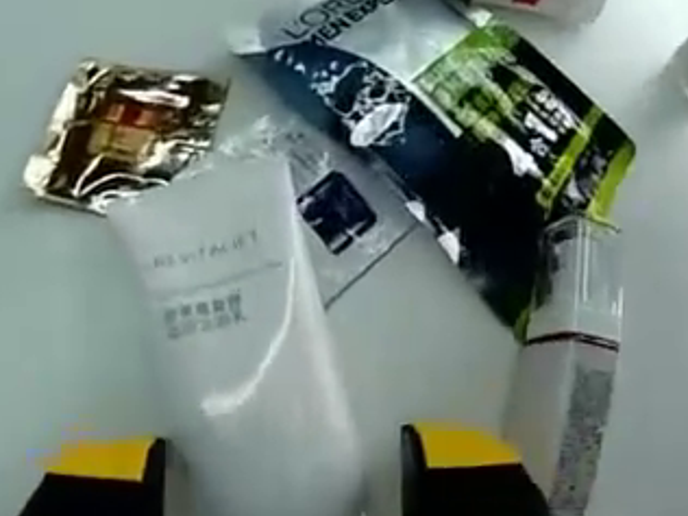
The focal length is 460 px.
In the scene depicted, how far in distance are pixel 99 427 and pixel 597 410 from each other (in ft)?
0.502

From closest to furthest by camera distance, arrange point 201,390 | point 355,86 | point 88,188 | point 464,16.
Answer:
point 201,390 < point 88,188 < point 355,86 < point 464,16

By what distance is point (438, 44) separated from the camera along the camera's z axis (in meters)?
0.180

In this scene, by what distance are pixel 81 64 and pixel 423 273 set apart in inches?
6.20

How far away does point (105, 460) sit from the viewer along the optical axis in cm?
8.6

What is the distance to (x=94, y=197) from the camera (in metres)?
0.139

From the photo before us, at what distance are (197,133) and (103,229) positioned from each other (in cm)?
4.8

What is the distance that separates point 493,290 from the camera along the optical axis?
6.09 inches

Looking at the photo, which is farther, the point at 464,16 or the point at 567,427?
the point at 464,16

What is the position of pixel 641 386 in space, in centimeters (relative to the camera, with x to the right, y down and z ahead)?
(12.6, 5.5, 15.8)

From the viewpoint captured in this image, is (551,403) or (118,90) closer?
(551,403)

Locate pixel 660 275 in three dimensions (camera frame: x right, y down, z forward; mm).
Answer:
(147, 11, 175)

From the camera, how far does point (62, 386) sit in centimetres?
12.2

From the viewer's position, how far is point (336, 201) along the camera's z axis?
15.3 centimetres

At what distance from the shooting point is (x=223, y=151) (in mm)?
152

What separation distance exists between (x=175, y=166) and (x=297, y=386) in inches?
3.36

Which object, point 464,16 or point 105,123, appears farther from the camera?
point 464,16

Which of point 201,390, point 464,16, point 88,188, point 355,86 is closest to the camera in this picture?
point 201,390

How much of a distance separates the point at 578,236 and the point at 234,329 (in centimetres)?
11.6

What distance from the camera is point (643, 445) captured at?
0.151 m

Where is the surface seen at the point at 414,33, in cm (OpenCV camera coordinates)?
(3.3, -9.5, 18.0)

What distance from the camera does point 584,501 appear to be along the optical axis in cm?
11.3
